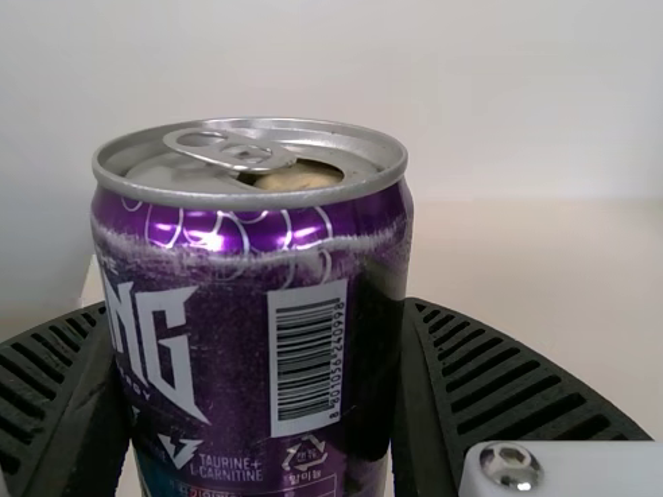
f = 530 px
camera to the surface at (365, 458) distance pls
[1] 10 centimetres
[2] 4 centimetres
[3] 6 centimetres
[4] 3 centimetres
1

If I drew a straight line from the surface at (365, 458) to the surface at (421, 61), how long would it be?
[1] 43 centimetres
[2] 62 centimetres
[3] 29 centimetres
3

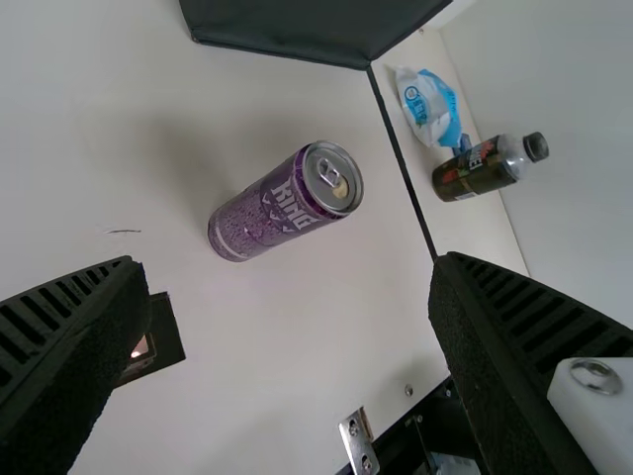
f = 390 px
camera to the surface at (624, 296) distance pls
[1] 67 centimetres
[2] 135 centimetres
1

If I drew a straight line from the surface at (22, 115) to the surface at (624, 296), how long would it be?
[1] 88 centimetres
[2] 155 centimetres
1

